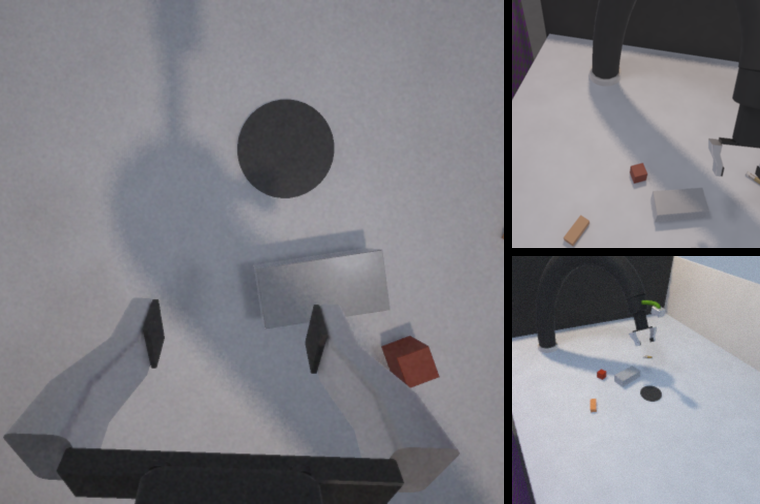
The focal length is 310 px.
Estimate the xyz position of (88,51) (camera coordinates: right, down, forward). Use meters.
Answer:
(-0.145, -0.176, 0.265)

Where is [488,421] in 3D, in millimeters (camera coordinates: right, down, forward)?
(221, 160, 302)

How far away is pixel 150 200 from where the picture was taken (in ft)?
0.898

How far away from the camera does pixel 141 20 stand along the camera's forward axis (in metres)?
0.267

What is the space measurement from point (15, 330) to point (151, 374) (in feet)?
0.429

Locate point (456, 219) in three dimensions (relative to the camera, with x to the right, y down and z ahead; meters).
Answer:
(0.185, -0.029, 0.291)

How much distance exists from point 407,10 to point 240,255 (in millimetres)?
263

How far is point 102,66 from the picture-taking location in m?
0.266

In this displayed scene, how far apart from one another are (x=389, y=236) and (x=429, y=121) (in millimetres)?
108

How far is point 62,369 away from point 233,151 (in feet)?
0.830

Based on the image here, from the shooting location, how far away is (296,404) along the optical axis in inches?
11.42

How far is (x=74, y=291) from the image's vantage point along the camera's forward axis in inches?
10.75

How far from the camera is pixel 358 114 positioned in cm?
28.2

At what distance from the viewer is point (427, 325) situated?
29.4 cm

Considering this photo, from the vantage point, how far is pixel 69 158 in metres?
0.268

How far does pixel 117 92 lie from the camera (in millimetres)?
268
